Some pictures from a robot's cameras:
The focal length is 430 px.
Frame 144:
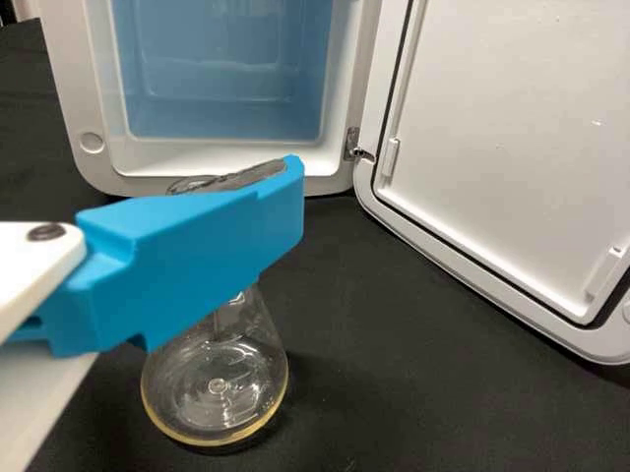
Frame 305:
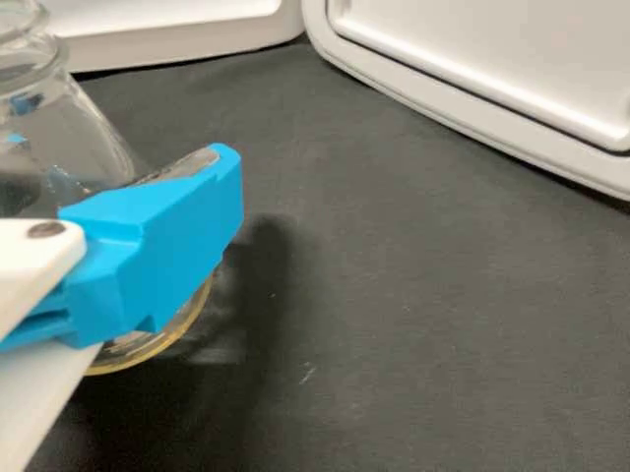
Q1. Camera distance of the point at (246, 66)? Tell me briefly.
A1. 32.1 centimetres.

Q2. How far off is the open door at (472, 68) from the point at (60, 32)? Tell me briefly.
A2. I'd say 27.1 centimetres.

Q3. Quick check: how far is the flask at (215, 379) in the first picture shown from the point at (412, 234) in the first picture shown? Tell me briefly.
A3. Roughly 21.6 centimetres in a straight line.

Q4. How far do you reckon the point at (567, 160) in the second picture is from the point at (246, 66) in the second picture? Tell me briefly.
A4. 22.3 centimetres

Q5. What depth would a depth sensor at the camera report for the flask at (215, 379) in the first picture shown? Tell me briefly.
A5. 23.6 centimetres.

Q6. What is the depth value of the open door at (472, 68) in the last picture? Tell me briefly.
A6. 24.1 centimetres.

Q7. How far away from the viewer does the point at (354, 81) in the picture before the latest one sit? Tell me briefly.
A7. It's about 38.1 centimetres away.

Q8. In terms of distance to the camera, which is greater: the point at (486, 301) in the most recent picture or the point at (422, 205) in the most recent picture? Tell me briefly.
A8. The more distant is the point at (422, 205) in the most recent picture.

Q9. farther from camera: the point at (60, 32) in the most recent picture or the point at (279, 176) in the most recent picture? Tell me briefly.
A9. The point at (60, 32) in the most recent picture, by depth.

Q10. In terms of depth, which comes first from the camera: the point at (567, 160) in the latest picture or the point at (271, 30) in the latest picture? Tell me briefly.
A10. That would be the point at (567, 160) in the latest picture.

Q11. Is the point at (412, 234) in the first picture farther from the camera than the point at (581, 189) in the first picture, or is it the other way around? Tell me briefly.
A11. The point at (412, 234) in the first picture, I'd say.

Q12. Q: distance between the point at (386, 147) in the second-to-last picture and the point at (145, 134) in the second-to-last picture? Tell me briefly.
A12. 22.1 centimetres or so.

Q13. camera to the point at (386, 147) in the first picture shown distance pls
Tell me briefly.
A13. That's 37.7 centimetres.

